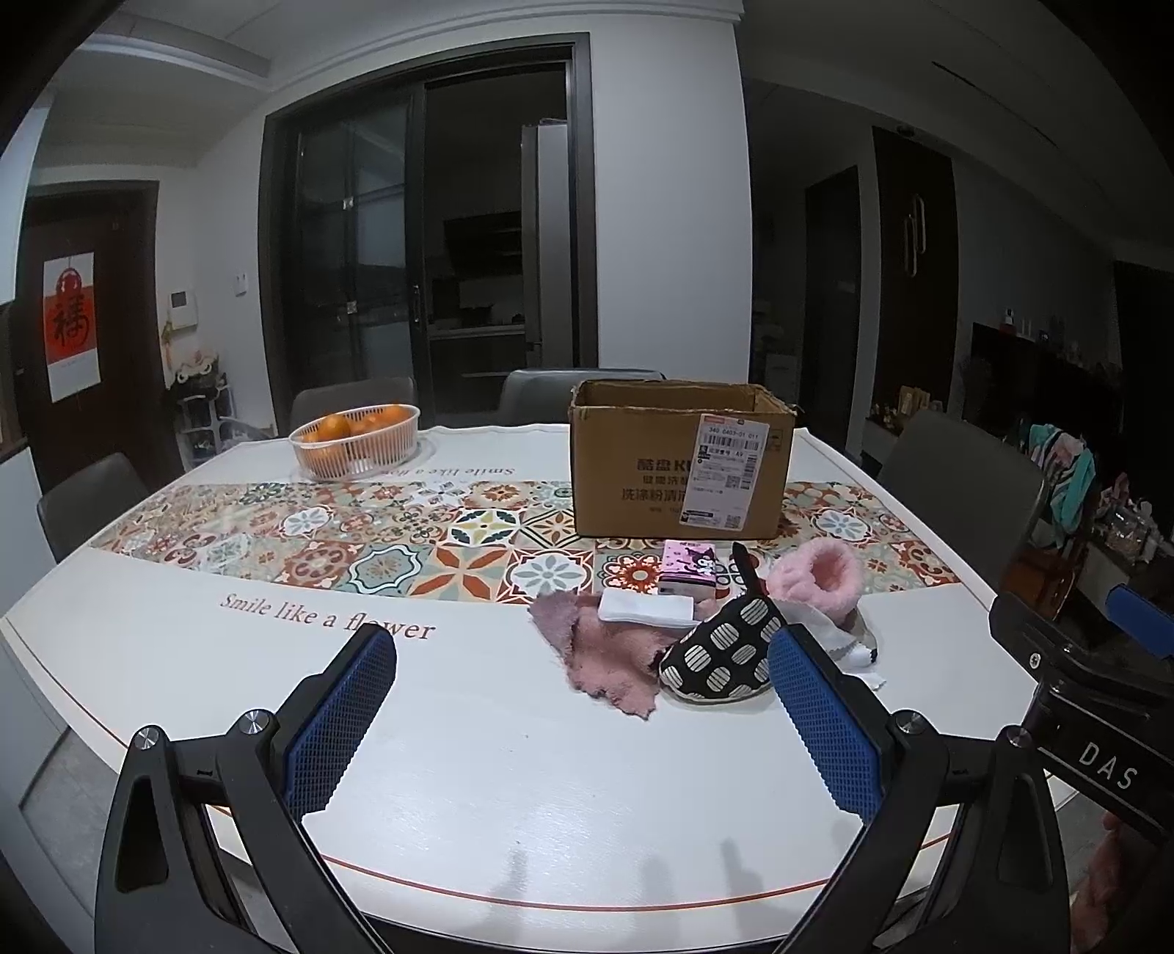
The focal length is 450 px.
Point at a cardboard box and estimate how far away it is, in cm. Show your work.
Pixel: (633, 432)
Opposite edges: (571, 458), (788, 461)
Apparent size = sqrt((788 - 571)**2 + (461 - 458)**2) = 217 px
Real size ~ 22.6 cm
Distance = focal length * real size / apparent size = 450 * 22.6 / 217 = 46.9 cm
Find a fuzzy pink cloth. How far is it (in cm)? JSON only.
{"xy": [821, 574], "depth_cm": 32.2}
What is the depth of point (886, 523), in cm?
49.9
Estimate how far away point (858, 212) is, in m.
2.06
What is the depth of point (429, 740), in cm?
25.7
